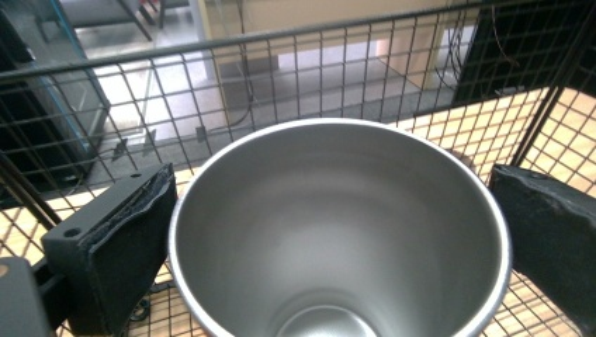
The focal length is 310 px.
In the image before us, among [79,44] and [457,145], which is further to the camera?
[79,44]

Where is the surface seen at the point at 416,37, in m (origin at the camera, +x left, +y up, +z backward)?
(-0.643, 0.715, -1.646)

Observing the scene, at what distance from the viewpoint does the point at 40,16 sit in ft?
3.687

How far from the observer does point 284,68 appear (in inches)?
81.01

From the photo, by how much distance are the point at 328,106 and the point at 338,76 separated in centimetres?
34.6

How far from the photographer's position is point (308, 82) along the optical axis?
1886 mm

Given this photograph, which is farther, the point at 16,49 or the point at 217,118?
the point at 217,118

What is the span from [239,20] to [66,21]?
2.473 feet

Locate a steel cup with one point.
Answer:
(338, 232)

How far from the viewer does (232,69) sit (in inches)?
57.99

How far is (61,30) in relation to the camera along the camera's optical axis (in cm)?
125.6

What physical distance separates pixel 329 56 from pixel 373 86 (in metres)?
0.504

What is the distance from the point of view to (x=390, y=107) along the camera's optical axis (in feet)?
5.273

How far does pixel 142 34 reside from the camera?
264.5 cm

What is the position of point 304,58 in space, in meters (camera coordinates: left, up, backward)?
(-0.043, 0.775, -2.135)

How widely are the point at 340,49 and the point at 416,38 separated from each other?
25.91 inches

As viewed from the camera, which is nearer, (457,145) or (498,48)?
(457,145)

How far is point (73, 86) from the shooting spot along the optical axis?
1.294 meters
